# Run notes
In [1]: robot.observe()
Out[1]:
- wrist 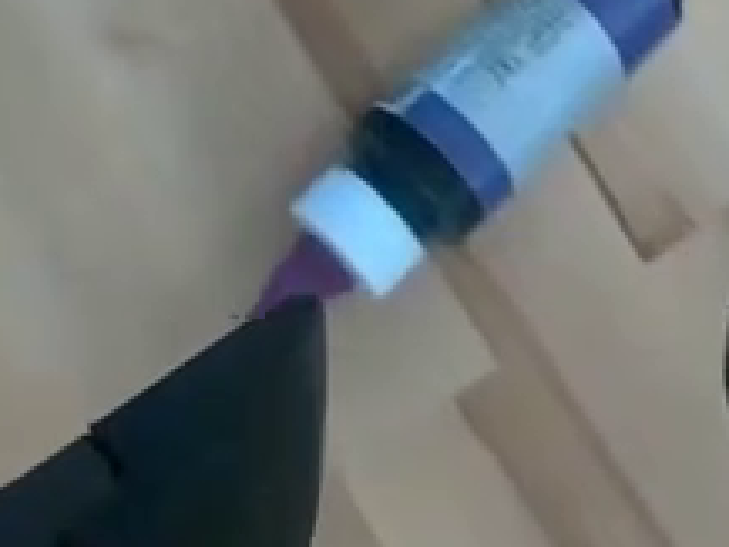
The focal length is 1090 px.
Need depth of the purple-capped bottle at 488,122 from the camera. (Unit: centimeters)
22.4 cm

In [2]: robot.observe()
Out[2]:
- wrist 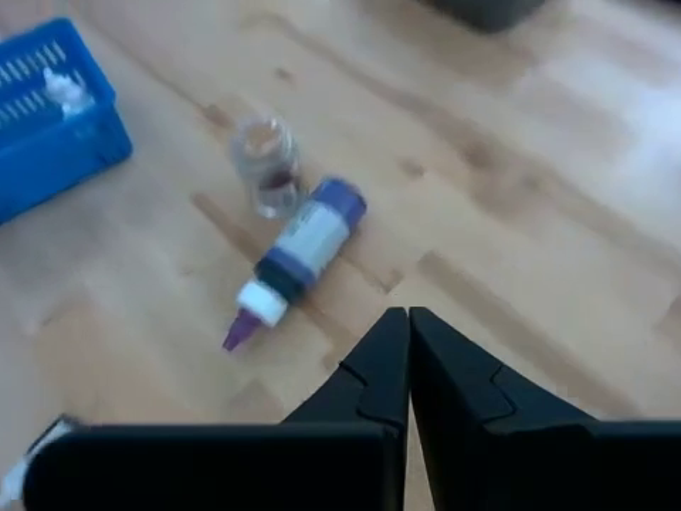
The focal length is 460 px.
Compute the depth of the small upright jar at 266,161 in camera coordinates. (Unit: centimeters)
27.6 cm

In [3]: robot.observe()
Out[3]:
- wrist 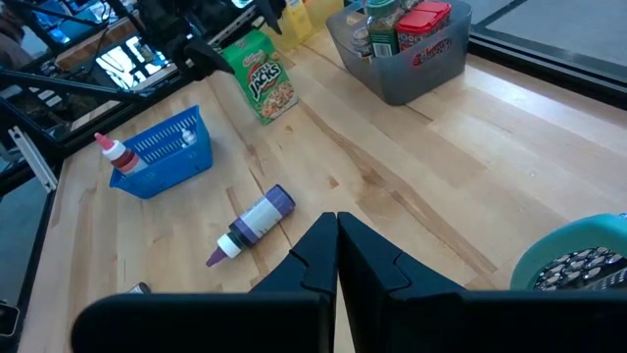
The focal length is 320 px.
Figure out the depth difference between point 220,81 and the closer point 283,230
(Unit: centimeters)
32.1 cm

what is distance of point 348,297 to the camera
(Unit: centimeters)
8.7 cm

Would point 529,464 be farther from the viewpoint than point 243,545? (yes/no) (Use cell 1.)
Yes

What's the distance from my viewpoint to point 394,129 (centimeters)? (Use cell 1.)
22.6 cm

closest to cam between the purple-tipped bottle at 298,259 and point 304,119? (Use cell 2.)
The purple-tipped bottle at 298,259

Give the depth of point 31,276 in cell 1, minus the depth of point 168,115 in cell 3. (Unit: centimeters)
-43.5 cm

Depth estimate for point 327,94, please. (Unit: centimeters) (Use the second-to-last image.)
37.0 cm

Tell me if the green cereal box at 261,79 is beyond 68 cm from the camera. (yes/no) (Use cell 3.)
No

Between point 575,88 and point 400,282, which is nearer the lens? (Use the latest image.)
Point 400,282

